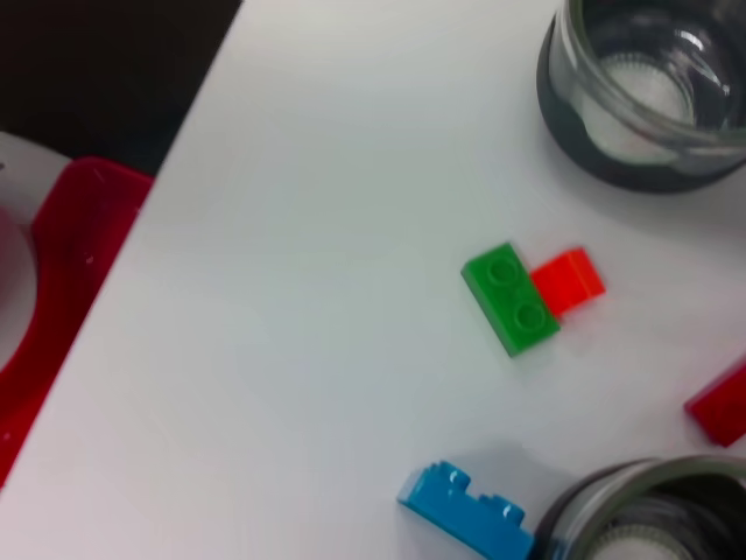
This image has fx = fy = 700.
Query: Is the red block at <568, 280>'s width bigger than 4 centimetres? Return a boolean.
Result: false
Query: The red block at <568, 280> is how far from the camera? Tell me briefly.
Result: 20.9 centimetres or so.
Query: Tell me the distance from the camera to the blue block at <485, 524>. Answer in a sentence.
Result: I'd say 17.2 centimetres.
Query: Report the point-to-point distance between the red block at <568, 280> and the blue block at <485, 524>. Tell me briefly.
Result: About 7.6 centimetres, straight-line.
